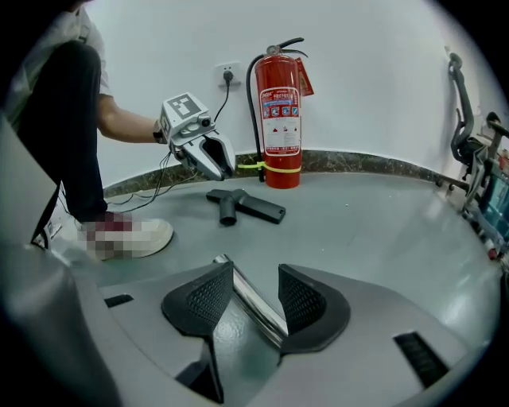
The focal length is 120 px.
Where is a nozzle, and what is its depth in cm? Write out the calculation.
Position in the image: (247, 207)
Edges: (219, 207), (283, 207)
Size in the image = 283 - 219 = 64 px
Physical size ~ 15.8 cm
Depth = focal length * physical size / size in the image = 120 * 15.8 / 64 = 29.6 cm
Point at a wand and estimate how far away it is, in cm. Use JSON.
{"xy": [254, 303], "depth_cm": 12.8}
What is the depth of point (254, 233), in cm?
26.0
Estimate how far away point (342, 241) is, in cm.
21.4
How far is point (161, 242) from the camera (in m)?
0.23
